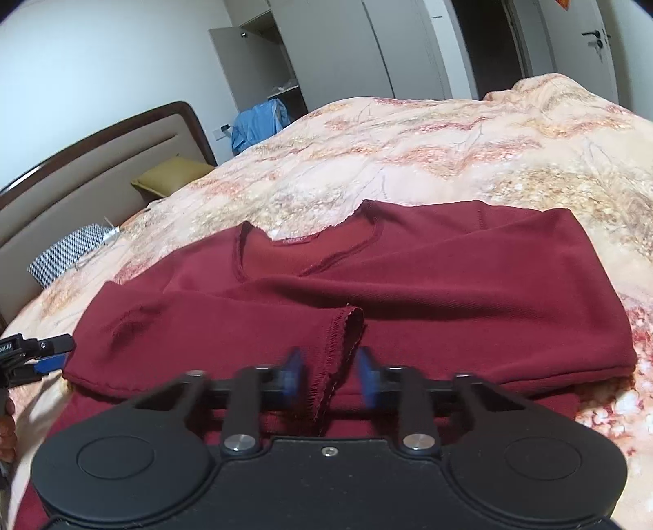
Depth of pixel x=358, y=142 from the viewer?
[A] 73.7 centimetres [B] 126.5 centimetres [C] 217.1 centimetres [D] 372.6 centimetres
A
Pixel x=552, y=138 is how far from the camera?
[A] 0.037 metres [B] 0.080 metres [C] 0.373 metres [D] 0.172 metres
C
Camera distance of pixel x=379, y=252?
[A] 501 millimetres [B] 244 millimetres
B
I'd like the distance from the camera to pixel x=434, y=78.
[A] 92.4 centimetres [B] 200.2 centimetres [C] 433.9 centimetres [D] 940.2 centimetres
B
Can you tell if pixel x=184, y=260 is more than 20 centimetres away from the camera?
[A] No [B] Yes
B
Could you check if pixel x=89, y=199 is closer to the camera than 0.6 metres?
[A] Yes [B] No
B
